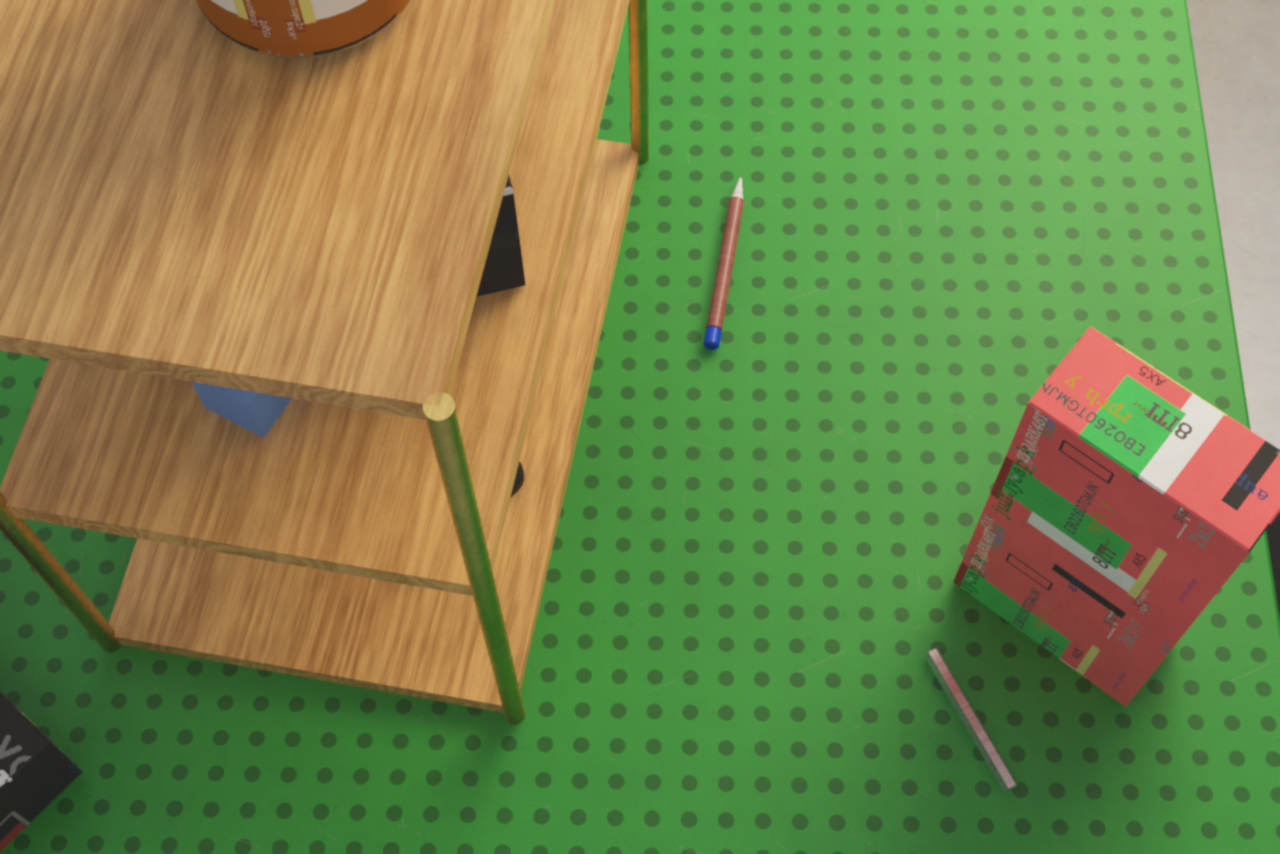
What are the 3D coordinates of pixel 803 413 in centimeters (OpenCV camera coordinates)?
(7.7, -0.6, 81.6)

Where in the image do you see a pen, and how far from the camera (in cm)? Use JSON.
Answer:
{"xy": [724, 269], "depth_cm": 84.3}

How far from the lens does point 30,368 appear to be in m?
0.830

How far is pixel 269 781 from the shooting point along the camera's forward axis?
0.739m

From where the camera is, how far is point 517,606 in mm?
763

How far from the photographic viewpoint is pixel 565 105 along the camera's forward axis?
0.710m

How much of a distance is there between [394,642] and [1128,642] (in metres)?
0.311

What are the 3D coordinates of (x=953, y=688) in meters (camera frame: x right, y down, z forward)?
(0.136, 0.113, 0.748)

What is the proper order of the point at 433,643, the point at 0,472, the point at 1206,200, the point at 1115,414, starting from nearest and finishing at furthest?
the point at 1115,414 → the point at 433,643 → the point at 0,472 → the point at 1206,200

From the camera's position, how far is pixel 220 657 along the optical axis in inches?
29.79

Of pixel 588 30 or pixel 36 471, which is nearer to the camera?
pixel 36 471

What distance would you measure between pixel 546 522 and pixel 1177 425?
0.951 feet

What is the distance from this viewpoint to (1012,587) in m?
0.739

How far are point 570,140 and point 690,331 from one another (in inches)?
6.31

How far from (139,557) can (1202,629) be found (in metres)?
0.475

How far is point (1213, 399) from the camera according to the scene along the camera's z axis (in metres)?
0.817

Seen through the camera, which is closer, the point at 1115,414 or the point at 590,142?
the point at 1115,414

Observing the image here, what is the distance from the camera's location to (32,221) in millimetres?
518
